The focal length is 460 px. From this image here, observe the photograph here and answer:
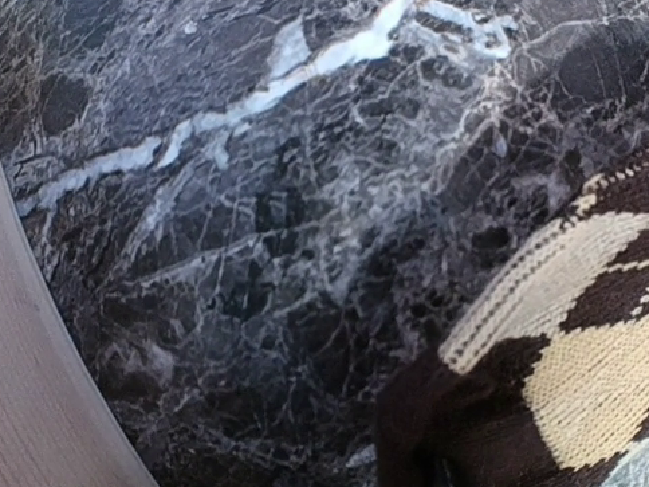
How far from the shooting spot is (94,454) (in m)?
0.09

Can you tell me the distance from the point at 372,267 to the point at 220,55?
5.6 cm

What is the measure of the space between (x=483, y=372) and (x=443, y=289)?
2.2 cm

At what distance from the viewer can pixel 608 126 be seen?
0.273ft

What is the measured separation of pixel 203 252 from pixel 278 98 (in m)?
0.04

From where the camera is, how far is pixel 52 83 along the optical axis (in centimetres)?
10.0

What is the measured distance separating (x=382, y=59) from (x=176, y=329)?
74 millimetres

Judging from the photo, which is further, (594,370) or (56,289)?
(56,289)

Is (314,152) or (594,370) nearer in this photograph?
(594,370)

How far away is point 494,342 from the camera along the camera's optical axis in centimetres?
7.2

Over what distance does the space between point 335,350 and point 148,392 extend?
4.8cm

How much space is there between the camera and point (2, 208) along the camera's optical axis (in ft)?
0.32

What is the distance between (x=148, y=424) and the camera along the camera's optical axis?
0.340 feet

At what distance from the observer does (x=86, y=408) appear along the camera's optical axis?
0.10 meters

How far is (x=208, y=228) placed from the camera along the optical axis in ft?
0.32

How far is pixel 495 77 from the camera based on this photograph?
0.282 feet

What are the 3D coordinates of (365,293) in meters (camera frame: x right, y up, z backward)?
(0.008, -0.010, -0.093)

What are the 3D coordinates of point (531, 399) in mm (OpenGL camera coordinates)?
(37, -28, -73)

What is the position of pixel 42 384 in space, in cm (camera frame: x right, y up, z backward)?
(-6.4, -3.2, -8.8)

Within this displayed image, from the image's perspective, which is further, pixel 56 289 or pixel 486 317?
pixel 56 289

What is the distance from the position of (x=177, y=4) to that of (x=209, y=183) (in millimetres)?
43
